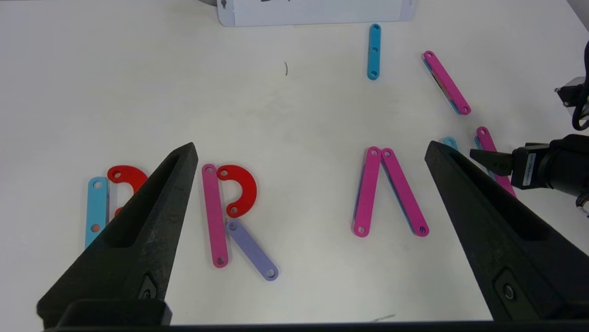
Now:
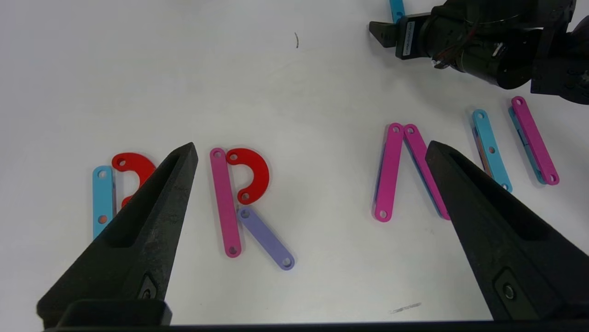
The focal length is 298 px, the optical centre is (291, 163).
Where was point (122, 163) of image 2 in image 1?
[117, 175]
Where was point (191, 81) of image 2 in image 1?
[186, 101]
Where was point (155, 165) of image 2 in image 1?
[149, 174]
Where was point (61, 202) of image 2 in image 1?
[54, 210]
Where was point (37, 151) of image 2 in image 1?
[34, 161]
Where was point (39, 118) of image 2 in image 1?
[38, 130]
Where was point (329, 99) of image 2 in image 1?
[314, 123]
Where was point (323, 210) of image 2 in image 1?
[306, 225]
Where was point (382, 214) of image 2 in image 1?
[360, 230]
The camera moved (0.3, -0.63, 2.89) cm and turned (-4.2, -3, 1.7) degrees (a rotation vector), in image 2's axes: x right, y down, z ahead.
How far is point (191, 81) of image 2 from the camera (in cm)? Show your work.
Same point in image 1: (186, 101)
Lens distortion: small
Without the rotation = (186, 101) rotated by (4.2, 3, -1.7) degrees = (199, 82)
Shift in x = 199 - 191 = 8 px, too small to triangulate
Depth ≈ 39.8 cm
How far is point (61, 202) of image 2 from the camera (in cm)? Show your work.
Same point in image 1: (54, 210)
Lens distortion: small
Without the rotation = (54, 210) rotated by (4.2, 3, -1.7) degrees = (82, 193)
Shift in x = 82 - 61 = 21 px
Pixels from centre = 82 - 291 = -209 px
Depth = (focal length × move right - pixels from centre × move ahead) / shift = (298 × 0.3 - (-209) × 2.89) / 21 = (89.4 - (-604.01)) / 21 = 693.41 / 21 = 33.0 cm
